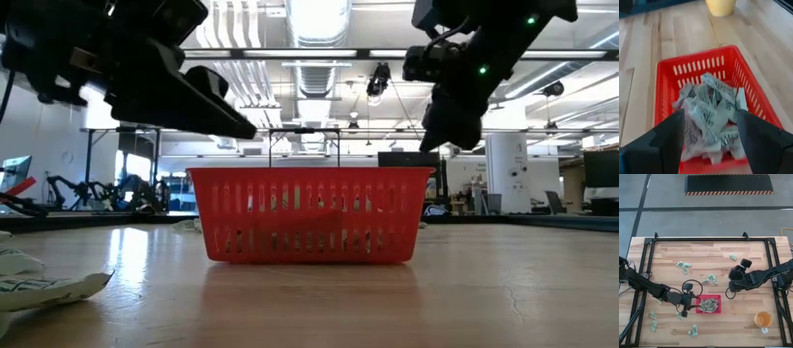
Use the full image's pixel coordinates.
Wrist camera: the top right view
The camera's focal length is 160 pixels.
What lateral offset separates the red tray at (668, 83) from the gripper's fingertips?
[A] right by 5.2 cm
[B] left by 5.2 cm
[B] left by 5.2 cm

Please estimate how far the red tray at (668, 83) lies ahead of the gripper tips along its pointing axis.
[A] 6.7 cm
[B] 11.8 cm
[B] 11.8 cm

